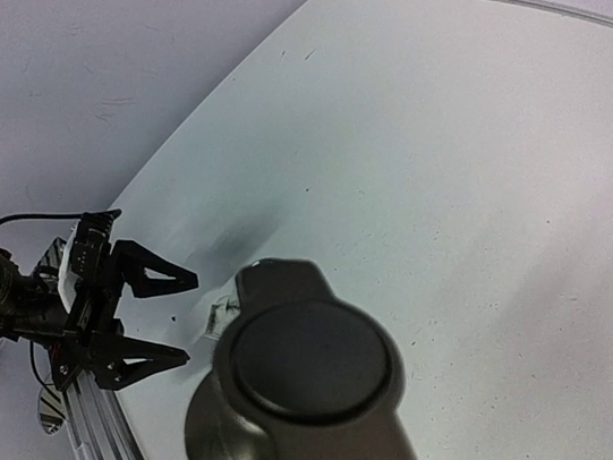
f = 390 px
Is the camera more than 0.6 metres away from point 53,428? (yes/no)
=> No.
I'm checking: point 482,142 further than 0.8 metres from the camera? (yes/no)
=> No.
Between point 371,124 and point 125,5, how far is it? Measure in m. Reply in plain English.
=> 0.433 metres
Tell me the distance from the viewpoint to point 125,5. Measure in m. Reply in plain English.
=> It's 0.498 metres away.
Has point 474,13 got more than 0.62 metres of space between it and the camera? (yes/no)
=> No.
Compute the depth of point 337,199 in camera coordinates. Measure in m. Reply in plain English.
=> About 0.390 metres from the camera.
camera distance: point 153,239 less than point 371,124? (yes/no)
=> No.
